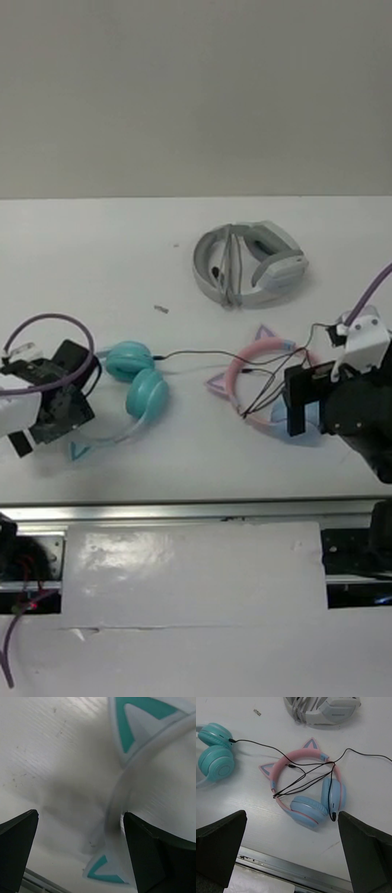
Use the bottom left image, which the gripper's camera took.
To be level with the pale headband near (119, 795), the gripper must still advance 15 mm.
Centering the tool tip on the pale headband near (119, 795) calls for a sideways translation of 37 mm to the right.
